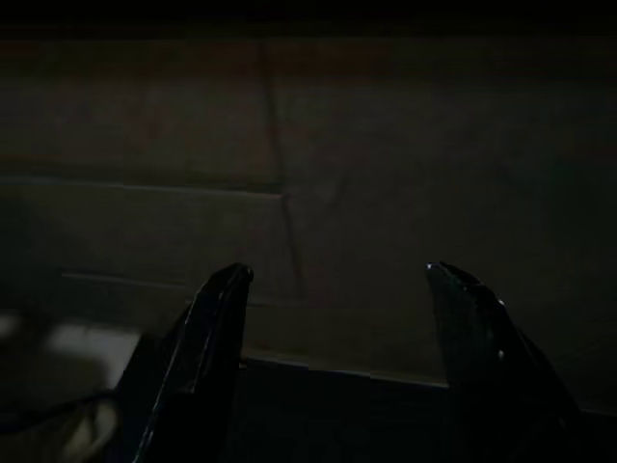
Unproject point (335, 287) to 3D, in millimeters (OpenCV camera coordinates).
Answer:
(34, 86, 568)

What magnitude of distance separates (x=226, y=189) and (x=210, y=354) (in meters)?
0.391

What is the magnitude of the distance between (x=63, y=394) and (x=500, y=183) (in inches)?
38.18

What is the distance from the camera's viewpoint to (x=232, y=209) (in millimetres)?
474

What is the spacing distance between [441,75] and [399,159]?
8.8 cm

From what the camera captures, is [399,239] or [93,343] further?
[93,343]

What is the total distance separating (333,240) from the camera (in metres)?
0.484

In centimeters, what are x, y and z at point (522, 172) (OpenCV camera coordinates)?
(19.0, -5.1, 35.5)

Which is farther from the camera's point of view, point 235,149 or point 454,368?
point 235,149

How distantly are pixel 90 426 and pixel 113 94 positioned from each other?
0.726m

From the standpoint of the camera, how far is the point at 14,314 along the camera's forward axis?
0.916 meters

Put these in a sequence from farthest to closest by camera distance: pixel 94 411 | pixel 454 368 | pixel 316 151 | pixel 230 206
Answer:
pixel 94 411, pixel 230 206, pixel 316 151, pixel 454 368

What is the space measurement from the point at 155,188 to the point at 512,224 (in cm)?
40.3

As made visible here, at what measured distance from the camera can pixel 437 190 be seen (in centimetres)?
39.3

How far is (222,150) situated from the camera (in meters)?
0.405

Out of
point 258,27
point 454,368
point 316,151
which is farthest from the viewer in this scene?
point 316,151

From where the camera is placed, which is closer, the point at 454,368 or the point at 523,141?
the point at 454,368

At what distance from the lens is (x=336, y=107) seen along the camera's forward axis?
34.4cm

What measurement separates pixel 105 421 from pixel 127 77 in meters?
0.744

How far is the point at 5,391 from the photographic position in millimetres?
875

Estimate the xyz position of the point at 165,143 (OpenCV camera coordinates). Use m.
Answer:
(-0.155, -0.089, 0.411)

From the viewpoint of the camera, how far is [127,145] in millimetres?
424

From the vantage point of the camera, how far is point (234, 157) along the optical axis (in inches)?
16.10
